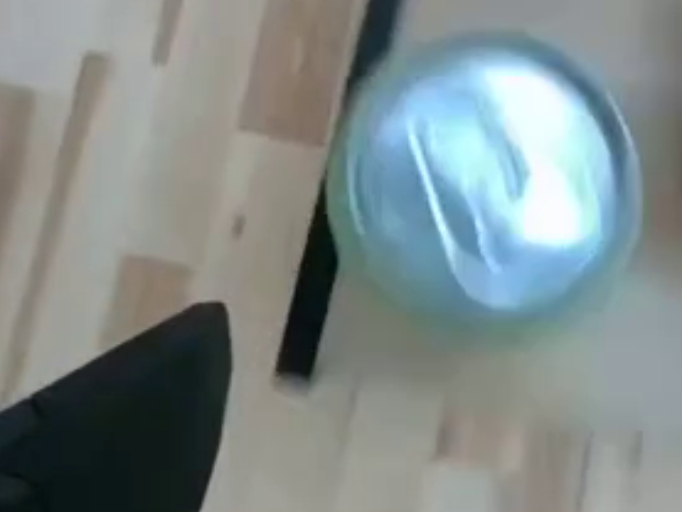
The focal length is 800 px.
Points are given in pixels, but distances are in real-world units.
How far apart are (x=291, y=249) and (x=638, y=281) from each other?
0.206 metres

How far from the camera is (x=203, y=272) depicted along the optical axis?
433 millimetres

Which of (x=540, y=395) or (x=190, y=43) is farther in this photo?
(x=190, y=43)

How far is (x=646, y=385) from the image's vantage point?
0.874ft

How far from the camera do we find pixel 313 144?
0.431 meters

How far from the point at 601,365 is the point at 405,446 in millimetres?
170

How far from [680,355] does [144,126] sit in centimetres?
30.0

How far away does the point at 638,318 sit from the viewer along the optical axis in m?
0.267

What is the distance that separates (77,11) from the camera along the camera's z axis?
1.466 ft

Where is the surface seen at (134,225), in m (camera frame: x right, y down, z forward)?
(-0.106, -0.017, 0.438)

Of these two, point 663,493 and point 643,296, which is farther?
point 663,493

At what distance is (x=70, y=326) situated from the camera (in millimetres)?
437

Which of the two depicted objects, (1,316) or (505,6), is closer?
(505,6)

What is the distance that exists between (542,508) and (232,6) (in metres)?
0.313

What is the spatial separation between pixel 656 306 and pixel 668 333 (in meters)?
0.010

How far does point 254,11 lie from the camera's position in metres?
0.437

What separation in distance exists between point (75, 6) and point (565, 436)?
0.348 meters

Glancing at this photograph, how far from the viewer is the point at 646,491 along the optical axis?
40.4 centimetres

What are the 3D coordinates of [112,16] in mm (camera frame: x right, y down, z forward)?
(-122, -130, 445)

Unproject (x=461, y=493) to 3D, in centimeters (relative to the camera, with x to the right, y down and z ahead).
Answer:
(6.3, 12.1, 41.2)

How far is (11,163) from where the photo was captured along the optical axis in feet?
1.463
